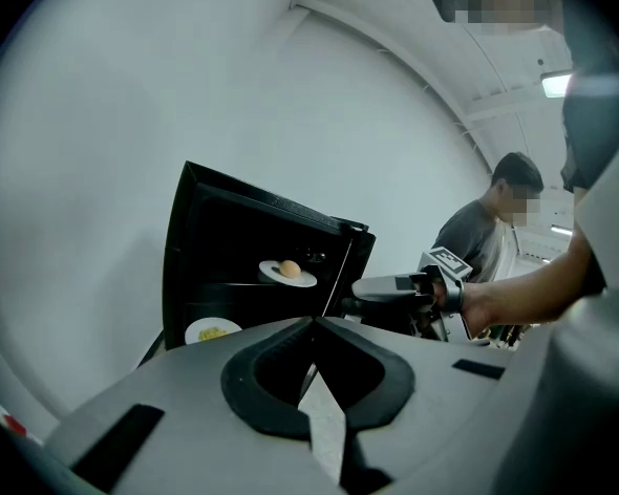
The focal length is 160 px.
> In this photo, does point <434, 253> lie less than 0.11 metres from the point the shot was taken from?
no
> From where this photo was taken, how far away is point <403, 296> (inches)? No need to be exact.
roughly 7 inches
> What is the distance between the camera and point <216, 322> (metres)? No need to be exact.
roughly 0.39 metres
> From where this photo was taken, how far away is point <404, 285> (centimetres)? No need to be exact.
roughly 18 centimetres
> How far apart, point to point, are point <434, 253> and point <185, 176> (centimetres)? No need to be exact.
roughly 36 centimetres
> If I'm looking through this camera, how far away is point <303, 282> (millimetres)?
roughly 377 millimetres
